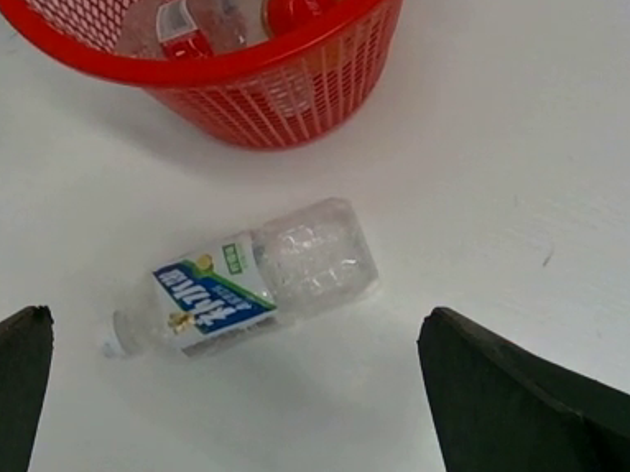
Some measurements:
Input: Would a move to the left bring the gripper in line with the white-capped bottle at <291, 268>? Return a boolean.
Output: False
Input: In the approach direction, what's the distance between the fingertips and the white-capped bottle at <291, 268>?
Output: Roughly 167 mm
